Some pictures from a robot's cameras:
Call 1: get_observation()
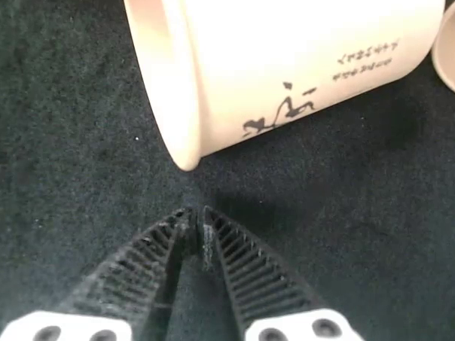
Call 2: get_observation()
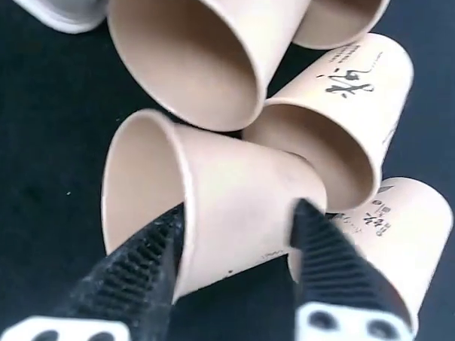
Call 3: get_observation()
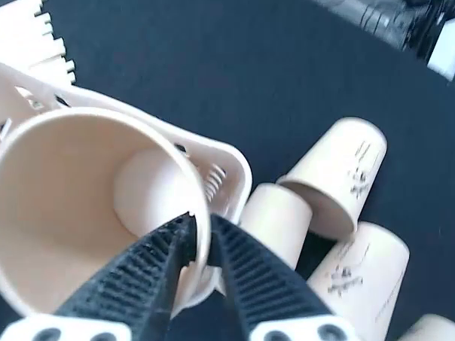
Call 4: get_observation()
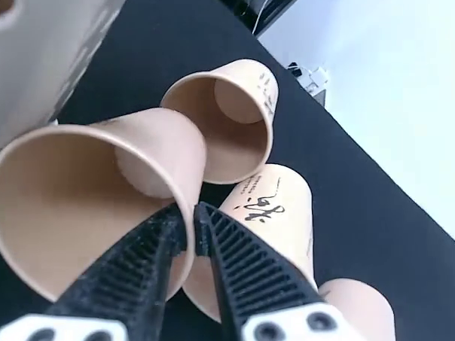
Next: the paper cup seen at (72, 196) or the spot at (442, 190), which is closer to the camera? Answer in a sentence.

Comparing how far the paper cup seen at (72, 196) and the spot at (442, 190) are from the camera, the nearer is the paper cup seen at (72, 196).

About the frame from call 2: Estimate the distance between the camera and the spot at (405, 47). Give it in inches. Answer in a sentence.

The spot at (405, 47) lies at roughly 11.6 inches from the camera.

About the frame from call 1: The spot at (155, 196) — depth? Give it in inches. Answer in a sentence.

Looking through the camera, the spot at (155, 196) is about 6.3 inches away.

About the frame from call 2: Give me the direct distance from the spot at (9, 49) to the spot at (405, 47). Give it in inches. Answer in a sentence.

As the crow flies, the spot at (9, 49) to the spot at (405, 47) is 11.5 inches.

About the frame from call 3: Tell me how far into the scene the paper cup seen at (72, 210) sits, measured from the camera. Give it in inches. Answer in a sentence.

Seen from the camera, the paper cup seen at (72, 210) lies at a depth of 6.6 inches.

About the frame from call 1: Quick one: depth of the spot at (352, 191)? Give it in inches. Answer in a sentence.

The camera sees the spot at (352, 191) at a depth of 6.4 inches.

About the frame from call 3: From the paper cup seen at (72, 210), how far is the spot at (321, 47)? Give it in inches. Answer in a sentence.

The estimated distance from the spot at (321, 47) to the paper cup seen at (72, 210) is 12.0 inches.

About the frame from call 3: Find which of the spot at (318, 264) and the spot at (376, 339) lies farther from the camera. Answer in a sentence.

Between the spot at (318, 264) and the spot at (376, 339), the object deeper in the scene is the spot at (318, 264).

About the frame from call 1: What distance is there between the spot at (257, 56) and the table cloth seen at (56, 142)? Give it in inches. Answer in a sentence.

Measured point to point, the spot at (257, 56) and the table cloth seen at (56, 142) are 4.4 inches apart.

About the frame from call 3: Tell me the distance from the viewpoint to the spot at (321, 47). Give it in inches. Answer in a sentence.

The spot at (321, 47) sits 14.4 inches from the camera.

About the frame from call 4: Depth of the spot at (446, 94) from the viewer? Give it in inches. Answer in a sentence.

The distance between the lens and the spot at (446, 94) is 32.4 inches.

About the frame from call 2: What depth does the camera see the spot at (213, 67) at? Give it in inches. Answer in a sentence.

The scene depth at the spot at (213, 67) is 7.2 inches.

